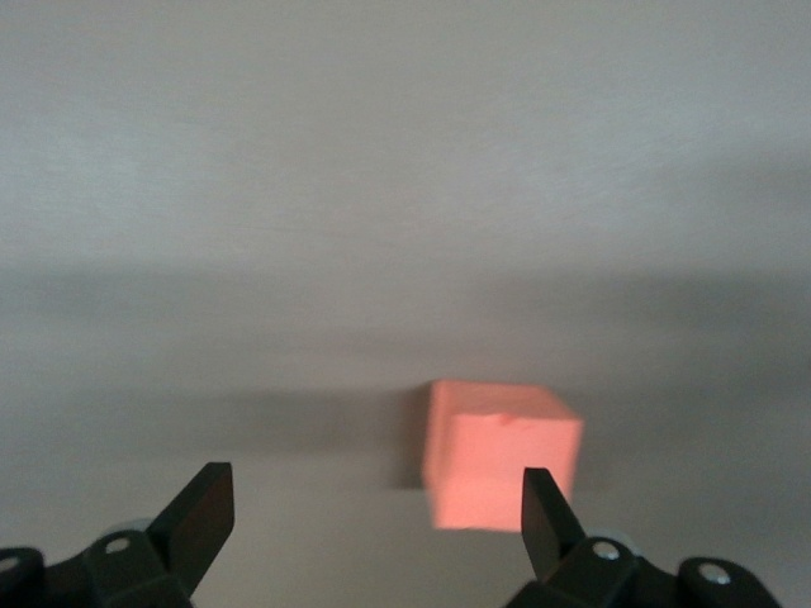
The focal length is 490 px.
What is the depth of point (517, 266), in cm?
27.5
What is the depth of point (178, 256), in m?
0.266
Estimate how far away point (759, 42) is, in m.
0.264
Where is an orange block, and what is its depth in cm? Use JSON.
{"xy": [491, 431], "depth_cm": 22.6}
